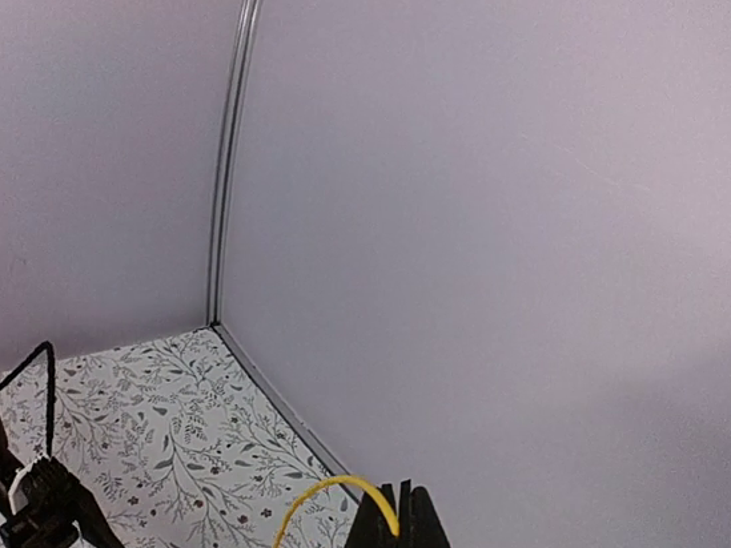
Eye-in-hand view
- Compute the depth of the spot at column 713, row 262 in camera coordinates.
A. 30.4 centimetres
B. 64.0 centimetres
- A
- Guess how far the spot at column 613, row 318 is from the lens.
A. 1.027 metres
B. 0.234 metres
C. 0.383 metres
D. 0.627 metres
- C
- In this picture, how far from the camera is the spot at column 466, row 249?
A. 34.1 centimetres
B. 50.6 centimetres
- B
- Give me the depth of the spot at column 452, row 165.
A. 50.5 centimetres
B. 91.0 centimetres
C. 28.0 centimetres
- A
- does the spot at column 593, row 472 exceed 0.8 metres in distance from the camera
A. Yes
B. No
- B
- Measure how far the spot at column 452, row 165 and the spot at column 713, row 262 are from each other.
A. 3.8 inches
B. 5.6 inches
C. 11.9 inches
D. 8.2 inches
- C
